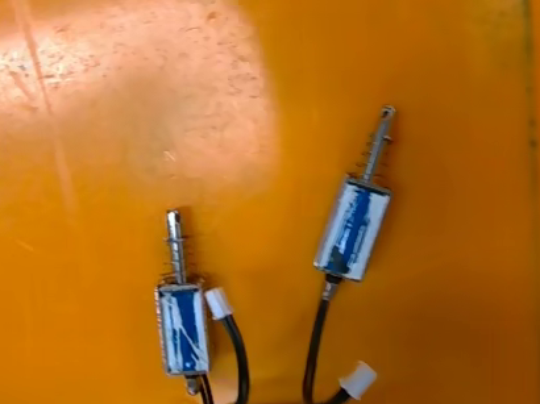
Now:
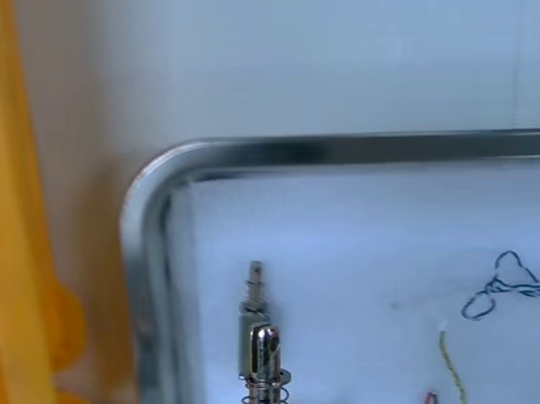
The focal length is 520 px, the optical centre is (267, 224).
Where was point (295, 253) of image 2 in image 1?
out of view
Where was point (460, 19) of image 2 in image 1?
out of view
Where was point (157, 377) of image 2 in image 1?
out of view
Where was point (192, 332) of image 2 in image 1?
out of view
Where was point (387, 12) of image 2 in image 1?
out of view
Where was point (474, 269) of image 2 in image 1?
out of view
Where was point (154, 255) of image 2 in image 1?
out of view
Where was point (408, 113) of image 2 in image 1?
out of view
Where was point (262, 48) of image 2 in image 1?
out of view
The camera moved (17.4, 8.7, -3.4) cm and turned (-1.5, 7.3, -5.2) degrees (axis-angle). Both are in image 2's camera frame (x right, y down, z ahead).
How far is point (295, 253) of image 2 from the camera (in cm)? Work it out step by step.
Same point in image 1: out of view, so can't triangulate
Depth by eye: about 24.6 cm
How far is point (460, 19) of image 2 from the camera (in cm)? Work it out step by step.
Same point in image 1: out of view, so can't triangulate
Depth by eye: about 22.9 cm
